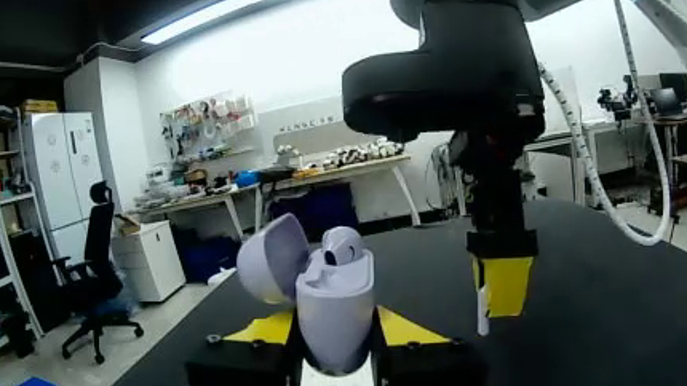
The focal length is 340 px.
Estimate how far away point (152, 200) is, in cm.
305.1
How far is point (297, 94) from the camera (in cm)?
312.6
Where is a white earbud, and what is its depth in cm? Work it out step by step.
Pixel: (341, 243)
Edge pixels: (323, 253), (360, 237)
Span in the image = sqrt((360 - 323)**2 + (253 - 237)**2) = 40 px
Actual span ~ 1.4 cm
Distance from the camera = focal length * actual span / span in the image = 340 * 1.4 / 40 = 11.9 cm
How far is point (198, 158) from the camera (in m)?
3.286
